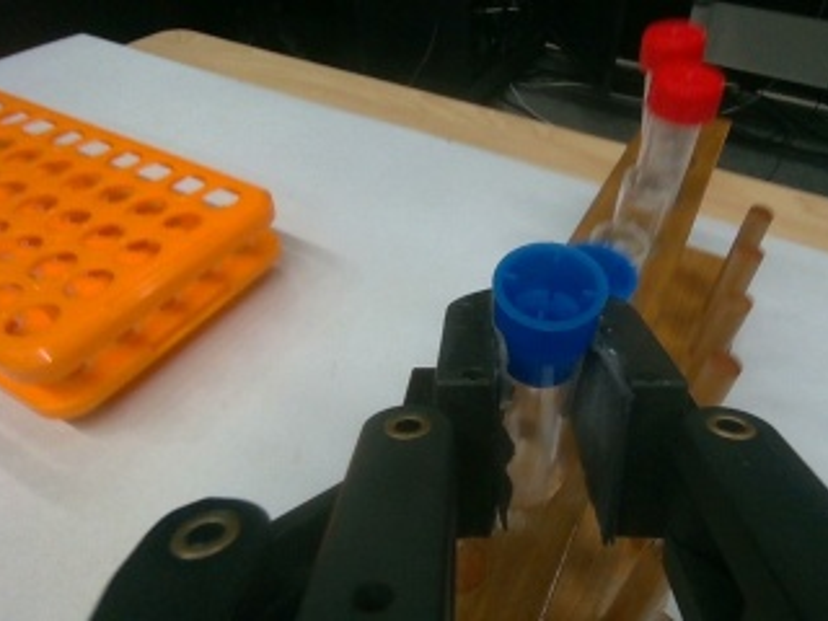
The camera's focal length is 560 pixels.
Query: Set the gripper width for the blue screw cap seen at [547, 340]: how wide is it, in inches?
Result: 0.5 inches
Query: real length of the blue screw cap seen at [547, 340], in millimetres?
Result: 19 millimetres
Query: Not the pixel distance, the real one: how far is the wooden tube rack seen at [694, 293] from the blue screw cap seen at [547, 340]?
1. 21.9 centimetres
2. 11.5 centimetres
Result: 1
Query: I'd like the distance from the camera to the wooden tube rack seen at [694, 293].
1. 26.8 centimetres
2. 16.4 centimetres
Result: 1
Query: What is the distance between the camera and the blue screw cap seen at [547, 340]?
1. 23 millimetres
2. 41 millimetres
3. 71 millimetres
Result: 3
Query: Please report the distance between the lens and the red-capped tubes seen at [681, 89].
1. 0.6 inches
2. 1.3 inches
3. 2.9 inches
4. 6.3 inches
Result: 4
